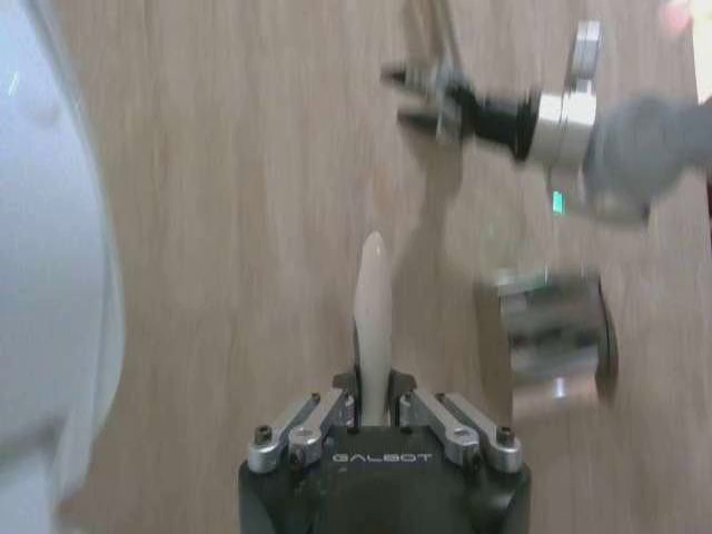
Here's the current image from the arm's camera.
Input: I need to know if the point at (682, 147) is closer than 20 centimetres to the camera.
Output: No
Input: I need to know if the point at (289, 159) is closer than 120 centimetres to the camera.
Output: Yes
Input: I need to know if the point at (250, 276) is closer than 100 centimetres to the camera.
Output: Yes
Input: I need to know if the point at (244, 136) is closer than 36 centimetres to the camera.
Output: No
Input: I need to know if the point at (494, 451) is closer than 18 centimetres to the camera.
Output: Yes
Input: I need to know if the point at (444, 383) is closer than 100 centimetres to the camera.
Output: Yes
